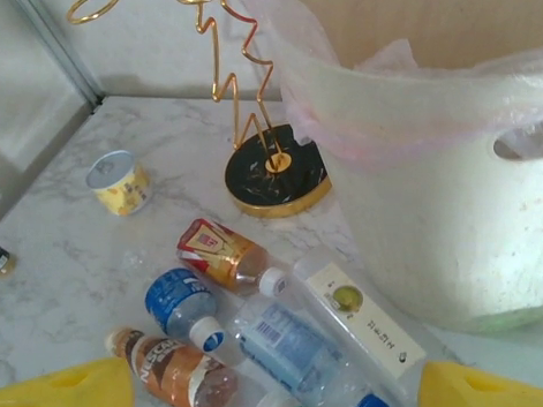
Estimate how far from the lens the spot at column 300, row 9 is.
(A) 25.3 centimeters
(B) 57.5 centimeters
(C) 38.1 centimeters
(A) 25.3 centimeters
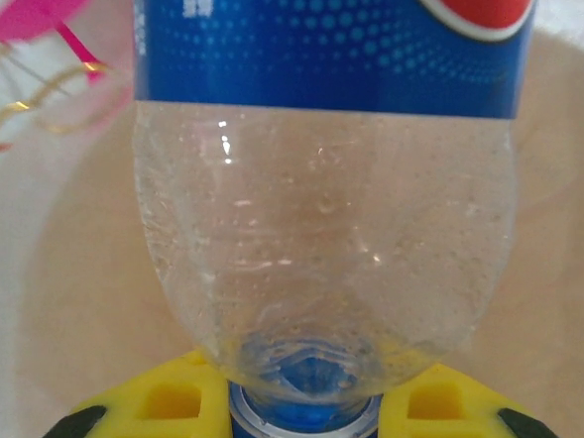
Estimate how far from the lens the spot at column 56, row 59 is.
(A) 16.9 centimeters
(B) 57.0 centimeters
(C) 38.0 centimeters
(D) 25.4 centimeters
(C) 38.0 centimeters
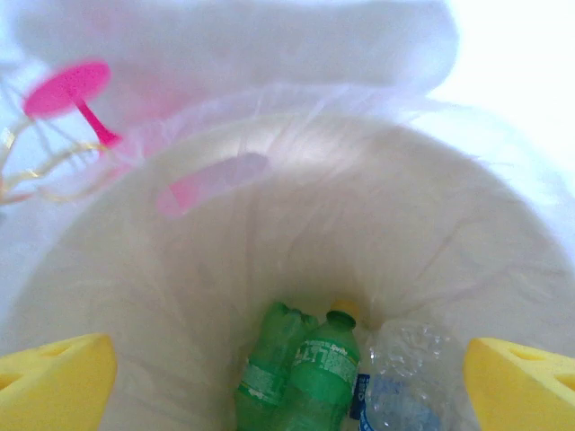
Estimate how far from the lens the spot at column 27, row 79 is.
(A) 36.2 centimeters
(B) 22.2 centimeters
(A) 36.2 centimeters
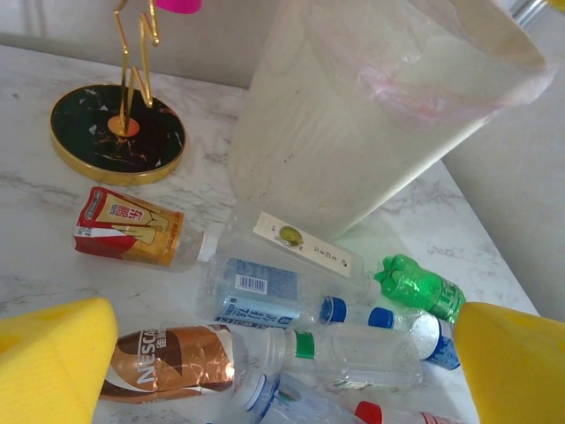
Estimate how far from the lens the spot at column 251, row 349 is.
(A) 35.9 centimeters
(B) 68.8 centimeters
(A) 35.9 centimeters
